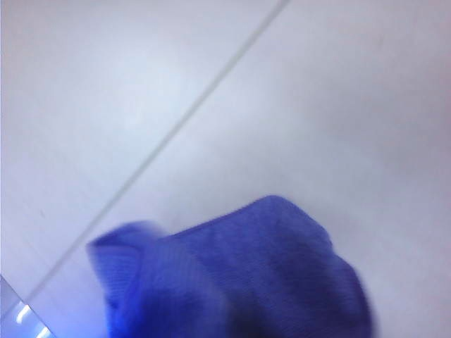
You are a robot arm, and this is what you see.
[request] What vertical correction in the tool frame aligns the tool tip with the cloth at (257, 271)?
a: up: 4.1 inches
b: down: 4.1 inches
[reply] b: down: 4.1 inches
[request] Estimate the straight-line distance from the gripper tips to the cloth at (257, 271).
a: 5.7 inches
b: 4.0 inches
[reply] a: 5.7 inches
